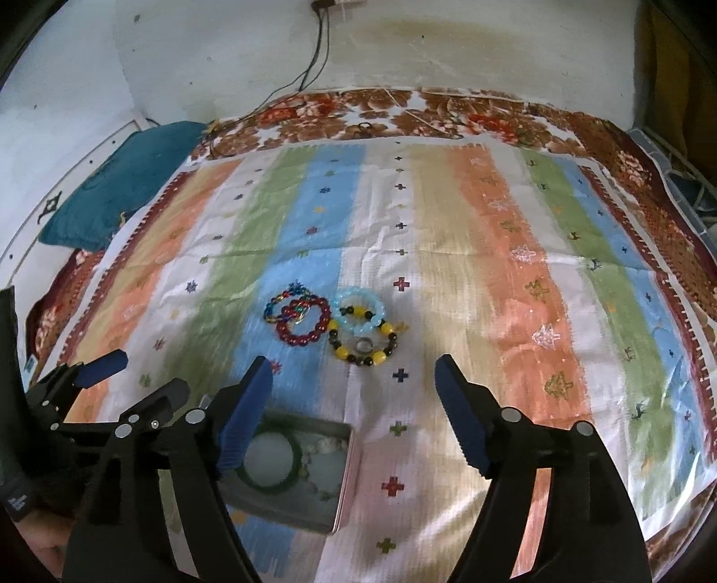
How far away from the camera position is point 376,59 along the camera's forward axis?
2.154ft

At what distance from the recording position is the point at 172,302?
0.37 metres

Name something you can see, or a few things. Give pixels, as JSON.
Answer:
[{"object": "red bead bracelet", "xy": [305, 325]}, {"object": "multicolour bracelet", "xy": [291, 303]}, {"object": "light blue bracelet", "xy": [359, 314]}]

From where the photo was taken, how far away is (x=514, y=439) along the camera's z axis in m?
0.07

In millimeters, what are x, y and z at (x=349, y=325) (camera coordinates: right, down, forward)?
(-9, 37, 316)

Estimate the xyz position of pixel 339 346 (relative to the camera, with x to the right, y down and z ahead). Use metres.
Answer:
(-0.020, 0.059, 0.302)

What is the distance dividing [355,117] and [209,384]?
78.9 cm

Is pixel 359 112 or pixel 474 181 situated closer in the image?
pixel 474 181

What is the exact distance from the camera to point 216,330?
13.17 inches

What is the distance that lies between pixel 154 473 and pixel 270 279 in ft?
1.06

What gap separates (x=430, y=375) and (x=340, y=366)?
0.316ft

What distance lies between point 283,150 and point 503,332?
0.67 metres

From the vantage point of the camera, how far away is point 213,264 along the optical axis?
1.371 feet

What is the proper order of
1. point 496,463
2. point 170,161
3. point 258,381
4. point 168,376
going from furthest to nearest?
point 170,161, point 168,376, point 258,381, point 496,463

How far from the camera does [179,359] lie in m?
0.30

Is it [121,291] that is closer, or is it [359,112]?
[121,291]

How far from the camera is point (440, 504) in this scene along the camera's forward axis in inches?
7.31

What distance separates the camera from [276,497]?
205mm
